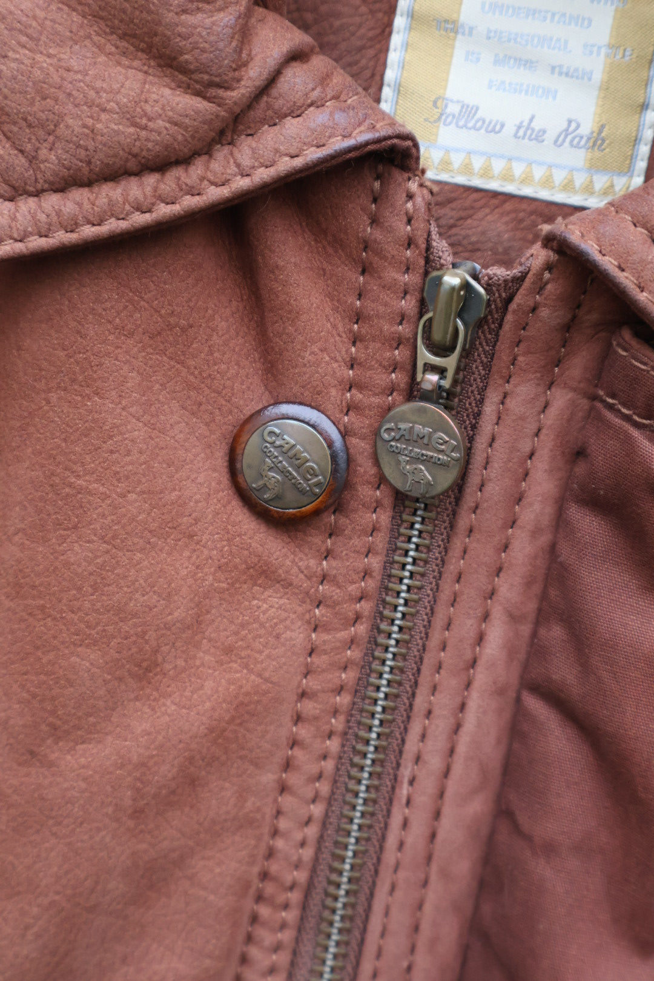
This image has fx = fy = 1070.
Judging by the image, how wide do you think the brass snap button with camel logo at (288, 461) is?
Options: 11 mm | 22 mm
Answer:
22 mm
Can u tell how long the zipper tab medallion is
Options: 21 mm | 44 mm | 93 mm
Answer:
44 mm
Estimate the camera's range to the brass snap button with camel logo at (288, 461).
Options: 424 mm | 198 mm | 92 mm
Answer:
198 mm
